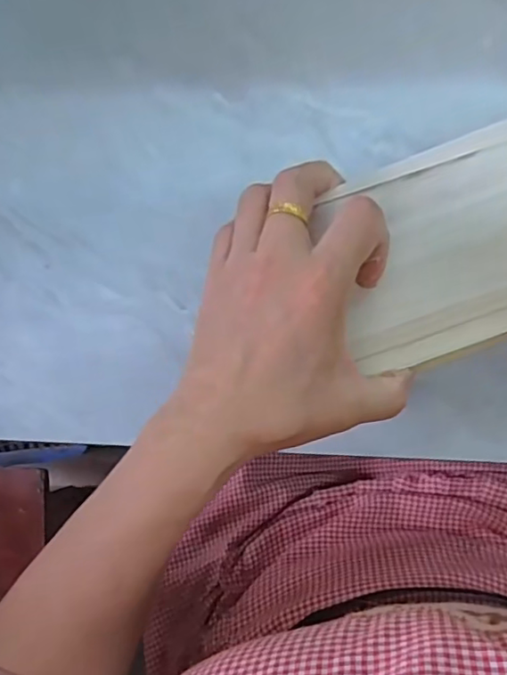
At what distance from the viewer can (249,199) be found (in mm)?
314

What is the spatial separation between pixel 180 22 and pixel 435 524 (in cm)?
37.3

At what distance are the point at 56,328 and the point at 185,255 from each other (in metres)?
0.10

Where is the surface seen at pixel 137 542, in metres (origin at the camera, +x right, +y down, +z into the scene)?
(-0.055, 0.098, 0.255)

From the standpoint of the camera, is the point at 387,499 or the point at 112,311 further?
the point at 387,499

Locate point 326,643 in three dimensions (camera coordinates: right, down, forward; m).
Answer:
(0.029, 0.118, 0.201)

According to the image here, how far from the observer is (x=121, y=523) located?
258 millimetres

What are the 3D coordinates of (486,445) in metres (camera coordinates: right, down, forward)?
(0.149, 0.073, 0.368)

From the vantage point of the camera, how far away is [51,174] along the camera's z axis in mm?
401

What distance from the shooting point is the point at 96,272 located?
39.0cm

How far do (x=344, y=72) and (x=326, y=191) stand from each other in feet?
0.38

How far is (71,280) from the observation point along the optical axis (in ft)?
1.28

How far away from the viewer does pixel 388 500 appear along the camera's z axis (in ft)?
1.41

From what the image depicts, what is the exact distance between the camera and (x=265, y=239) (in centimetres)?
29.7

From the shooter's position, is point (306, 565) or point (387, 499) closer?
point (306, 565)

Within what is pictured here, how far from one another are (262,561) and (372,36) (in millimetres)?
345

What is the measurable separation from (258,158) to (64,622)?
29.7 cm

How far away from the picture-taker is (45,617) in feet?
0.81

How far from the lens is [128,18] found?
411 millimetres

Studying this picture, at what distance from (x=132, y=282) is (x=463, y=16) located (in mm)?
250
